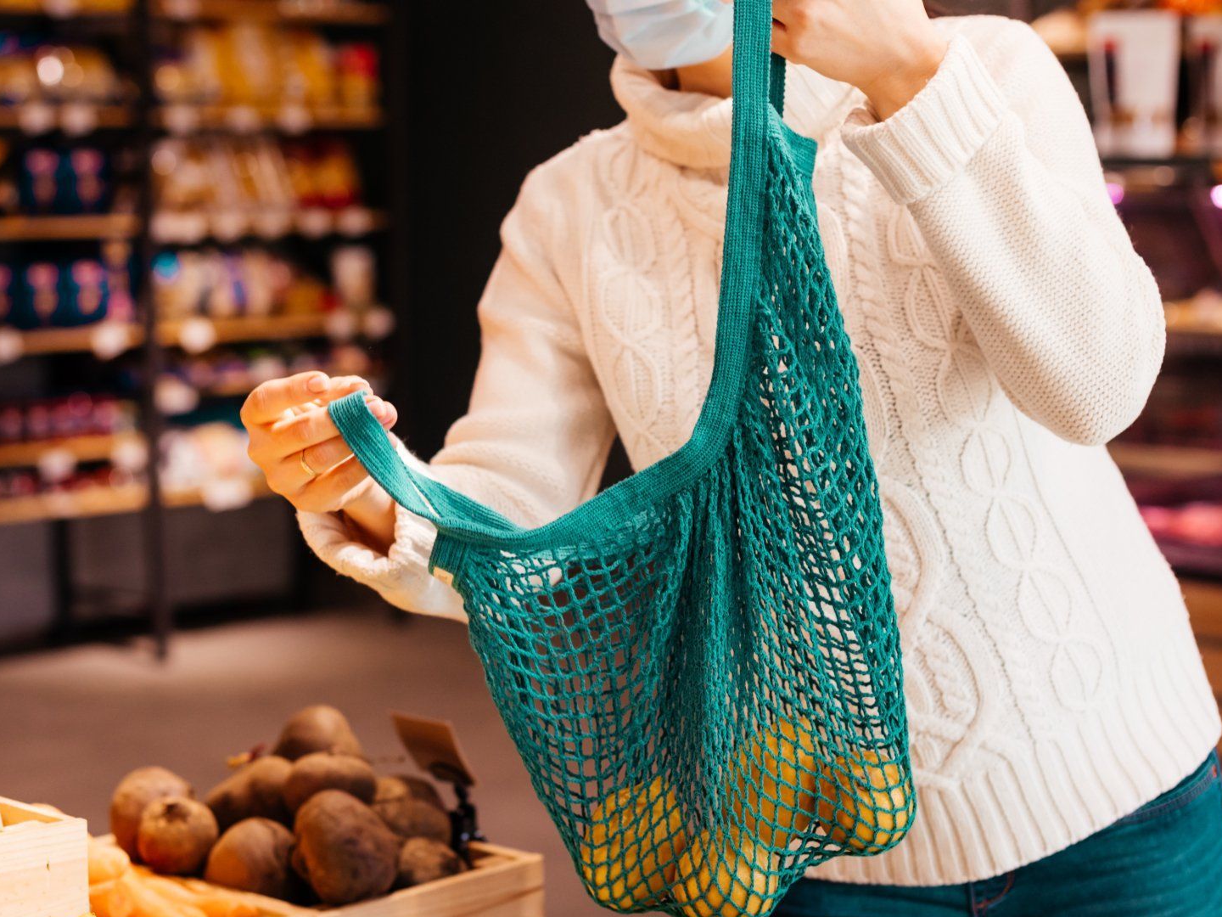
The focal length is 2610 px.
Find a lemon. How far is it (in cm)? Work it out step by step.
Position in the image: (634, 846)
Edge pixels: (611, 905), (658, 778)
Span in the image = sqrt((658 - 611)^2 + (905 - 778)^2) = 135 px
True span ≈ 10.7 cm
Depth = focal length * true span / span in the image = 2610 * 10.7 / 135 = 206.9 cm
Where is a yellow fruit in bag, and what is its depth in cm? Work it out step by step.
Position in the image: (776, 783)
Edge pixels: (765, 845), (787, 721)
Span in the image = sqrt((787 - 765)^2 + (845 - 721)^2) = 126 px
True span ≈ 9.7 cm
Depth = focal length * true span / span in the image = 2610 * 9.7 / 126 = 200.9 cm
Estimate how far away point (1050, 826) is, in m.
2.195
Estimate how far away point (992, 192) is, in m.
1.980
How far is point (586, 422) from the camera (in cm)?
235.4
